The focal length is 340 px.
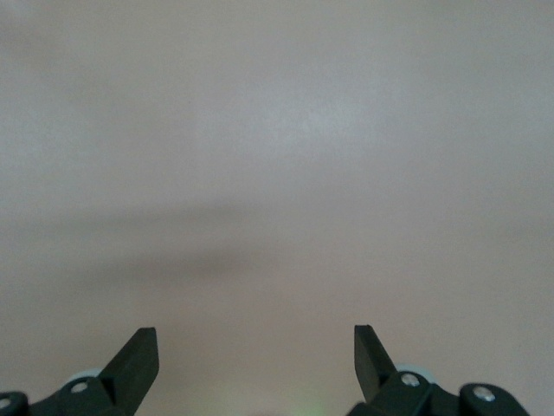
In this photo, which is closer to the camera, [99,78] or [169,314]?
[99,78]

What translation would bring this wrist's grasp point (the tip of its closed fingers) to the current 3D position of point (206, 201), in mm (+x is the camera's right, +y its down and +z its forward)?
(-124, -74, 459)

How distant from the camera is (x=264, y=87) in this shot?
59.9cm

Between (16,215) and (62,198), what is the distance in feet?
0.294

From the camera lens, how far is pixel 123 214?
61.8cm

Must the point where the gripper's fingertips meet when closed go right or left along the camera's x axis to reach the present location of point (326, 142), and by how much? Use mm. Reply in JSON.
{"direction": "right", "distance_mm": 99}

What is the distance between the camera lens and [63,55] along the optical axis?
57.3 cm

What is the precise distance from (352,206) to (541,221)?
15.25 inches

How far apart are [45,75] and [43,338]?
19.22 inches

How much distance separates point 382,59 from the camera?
0.603 meters

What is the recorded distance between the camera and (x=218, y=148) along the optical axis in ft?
2.002

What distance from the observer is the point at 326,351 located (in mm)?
680

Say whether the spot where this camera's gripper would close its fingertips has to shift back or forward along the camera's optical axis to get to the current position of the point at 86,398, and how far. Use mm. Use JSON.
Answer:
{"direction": "back", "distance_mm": 65}

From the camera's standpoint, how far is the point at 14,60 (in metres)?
0.570

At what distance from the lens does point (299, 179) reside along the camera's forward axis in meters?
0.627

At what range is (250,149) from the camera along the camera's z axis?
0.614 metres

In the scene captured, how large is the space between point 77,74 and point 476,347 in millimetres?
939

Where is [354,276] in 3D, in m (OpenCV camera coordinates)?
(0.148, 0.133, 0.660)

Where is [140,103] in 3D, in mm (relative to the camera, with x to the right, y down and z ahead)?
(-246, -188, 592)

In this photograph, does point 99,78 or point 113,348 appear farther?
point 113,348

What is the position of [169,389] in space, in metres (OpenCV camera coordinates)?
(-0.223, 0.365, 0.674)

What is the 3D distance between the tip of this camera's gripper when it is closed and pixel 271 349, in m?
0.556

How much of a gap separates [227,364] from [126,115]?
1.685 ft

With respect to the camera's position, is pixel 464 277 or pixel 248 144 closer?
pixel 248 144

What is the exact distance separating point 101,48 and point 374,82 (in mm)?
485
